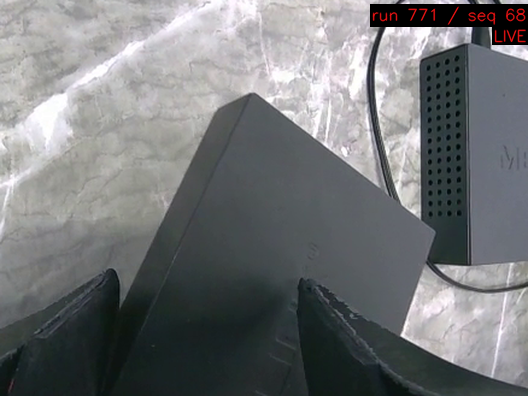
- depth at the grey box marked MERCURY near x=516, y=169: 0.238 m.
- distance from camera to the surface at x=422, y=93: 0.238 m.
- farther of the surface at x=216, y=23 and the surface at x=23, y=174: The surface at x=216, y=23.
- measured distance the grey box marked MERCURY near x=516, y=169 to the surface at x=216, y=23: 0.160 m.
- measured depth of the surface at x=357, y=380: 0.085 m.
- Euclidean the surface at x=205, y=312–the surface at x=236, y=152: 0.049 m.
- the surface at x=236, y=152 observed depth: 0.145 m.
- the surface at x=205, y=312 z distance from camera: 0.136 m.
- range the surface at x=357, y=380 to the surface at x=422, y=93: 0.184 m.
